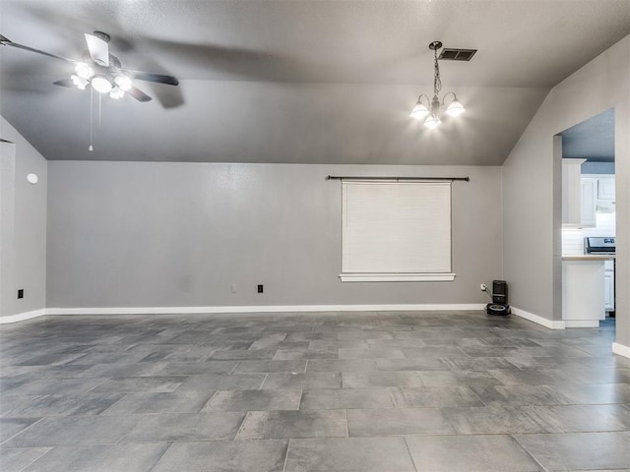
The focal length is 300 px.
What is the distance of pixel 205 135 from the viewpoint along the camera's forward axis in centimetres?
429

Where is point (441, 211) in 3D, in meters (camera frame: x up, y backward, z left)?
(0.40, -4.87, -2.08)

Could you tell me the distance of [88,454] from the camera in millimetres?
1576

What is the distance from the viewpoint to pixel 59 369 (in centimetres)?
262

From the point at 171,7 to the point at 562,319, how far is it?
5.47m

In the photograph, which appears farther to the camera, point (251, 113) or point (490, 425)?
point (251, 113)

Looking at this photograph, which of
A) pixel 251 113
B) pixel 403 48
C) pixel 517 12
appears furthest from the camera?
pixel 251 113

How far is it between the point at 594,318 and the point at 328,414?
4022mm

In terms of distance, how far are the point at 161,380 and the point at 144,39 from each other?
3138mm

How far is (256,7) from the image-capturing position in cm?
249

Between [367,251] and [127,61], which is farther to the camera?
[367,251]

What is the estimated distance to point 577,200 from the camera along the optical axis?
163 inches

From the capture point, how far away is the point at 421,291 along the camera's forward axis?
189 inches

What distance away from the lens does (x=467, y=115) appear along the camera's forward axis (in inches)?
160

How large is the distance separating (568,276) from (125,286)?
6364 millimetres

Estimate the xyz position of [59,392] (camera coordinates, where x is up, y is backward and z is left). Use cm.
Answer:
(-117, -221, 191)

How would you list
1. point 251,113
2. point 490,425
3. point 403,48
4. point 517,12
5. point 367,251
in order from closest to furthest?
1. point 490,425
2. point 517,12
3. point 403,48
4. point 251,113
5. point 367,251

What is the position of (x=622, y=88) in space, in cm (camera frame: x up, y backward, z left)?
(144, -288, -300)

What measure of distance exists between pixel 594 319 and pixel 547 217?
145cm

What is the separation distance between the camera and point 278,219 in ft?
15.7

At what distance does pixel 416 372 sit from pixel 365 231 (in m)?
2.62

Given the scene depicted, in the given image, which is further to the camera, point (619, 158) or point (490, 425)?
point (619, 158)

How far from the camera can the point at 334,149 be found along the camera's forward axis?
14.9ft
